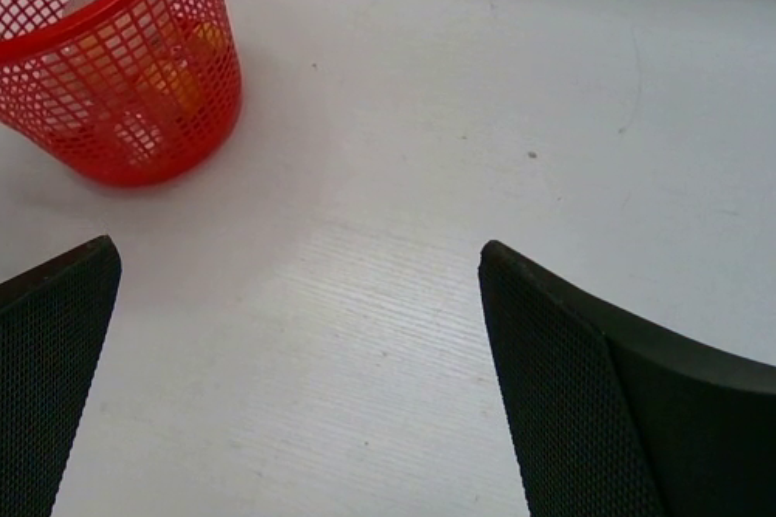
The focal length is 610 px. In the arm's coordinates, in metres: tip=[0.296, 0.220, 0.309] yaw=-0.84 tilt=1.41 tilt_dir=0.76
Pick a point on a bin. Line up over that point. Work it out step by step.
Bin: pixel (28, 39)
Going straight down, the gripper lands at: (382, 430)
Gap right in the image ~ -0.166 m
Gap up in the image ~ 0.167 m
Image right, in the arm's axes = (cos(yaw), sin(yaw)) = (cos(-0.84), sin(-0.84)) = (0.667, -0.745)
Image up, in the arm's axes = (-sin(yaw), cos(yaw)) = (0.745, 0.667)
Move = gap right * image right + gap up * image up = -0.166 * (0.667, -0.745) + 0.167 * (0.745, 0.667) = (0.014, 0.235) m
New position = tip + move = (0.296, 0.220) + (0.014, 0.235) = (0.310, 0.455) m
Length of the move = sqrt(0.014**2 + 0.235**2) = 0.235 m
Already lined up (within 0.02 m)? 0.235 >= 0.02, so no
